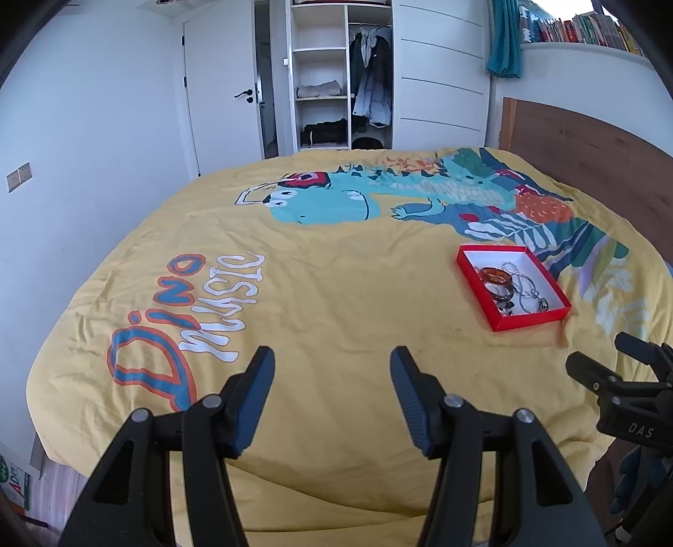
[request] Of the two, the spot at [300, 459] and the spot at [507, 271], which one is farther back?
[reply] the spot at [507, 271]
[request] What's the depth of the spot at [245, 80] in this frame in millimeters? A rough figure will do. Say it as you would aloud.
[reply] one thousand four hundred seven millimetres
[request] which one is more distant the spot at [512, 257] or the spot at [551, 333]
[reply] the spot at [512, 257]
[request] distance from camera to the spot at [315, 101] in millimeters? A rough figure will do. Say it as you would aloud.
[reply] one thousand six hundred seventy-nine millimetres
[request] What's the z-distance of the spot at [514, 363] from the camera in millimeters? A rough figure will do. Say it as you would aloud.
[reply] three hundred eleven millimetres
